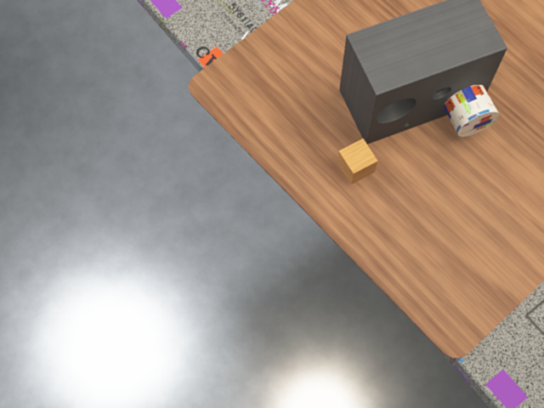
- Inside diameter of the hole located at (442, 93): 2.2 cm
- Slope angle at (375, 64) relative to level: 0°
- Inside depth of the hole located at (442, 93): 0.8 cm
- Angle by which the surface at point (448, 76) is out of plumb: 0°
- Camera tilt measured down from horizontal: 68°
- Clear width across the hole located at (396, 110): 4.6 cm
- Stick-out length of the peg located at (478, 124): 3.6 cm
